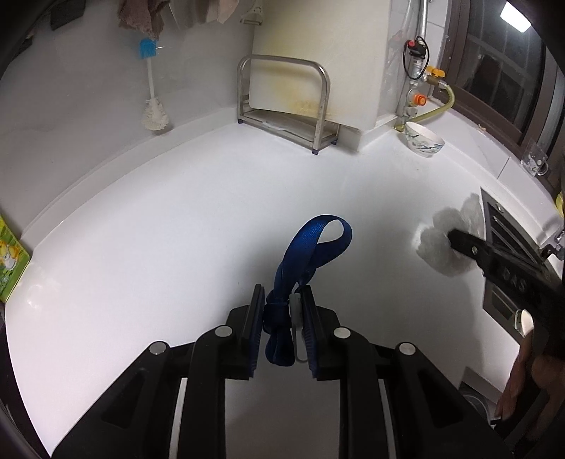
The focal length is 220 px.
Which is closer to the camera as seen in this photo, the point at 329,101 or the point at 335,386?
the point at 335,386

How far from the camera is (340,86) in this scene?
0.889ft

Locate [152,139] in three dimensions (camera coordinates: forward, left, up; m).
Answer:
(0.318, 0.242, 0.181)

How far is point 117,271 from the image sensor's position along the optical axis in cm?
19.6

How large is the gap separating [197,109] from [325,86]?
0.834ft

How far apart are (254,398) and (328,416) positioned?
0.07 metres

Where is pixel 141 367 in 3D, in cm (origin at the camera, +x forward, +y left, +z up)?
(5.3, 4.9, -4.5)

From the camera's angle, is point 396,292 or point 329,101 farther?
point 329,101

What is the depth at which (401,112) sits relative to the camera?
1.619 feet

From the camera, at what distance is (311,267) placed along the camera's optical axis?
12.0 centimetres

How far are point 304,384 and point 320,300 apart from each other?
3.23 inches

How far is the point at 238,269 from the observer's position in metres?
0.22

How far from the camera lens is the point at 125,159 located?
29.6 cm

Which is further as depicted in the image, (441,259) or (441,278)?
(441,278)

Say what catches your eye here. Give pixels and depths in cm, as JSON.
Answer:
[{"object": "dish brush", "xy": [153, 106], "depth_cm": 27.3}, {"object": "blue fabric strap", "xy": [310, 244], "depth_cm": 11.7}]

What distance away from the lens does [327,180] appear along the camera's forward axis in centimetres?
32.4

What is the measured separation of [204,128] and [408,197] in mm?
421

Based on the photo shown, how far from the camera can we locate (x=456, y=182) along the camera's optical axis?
0.40 m
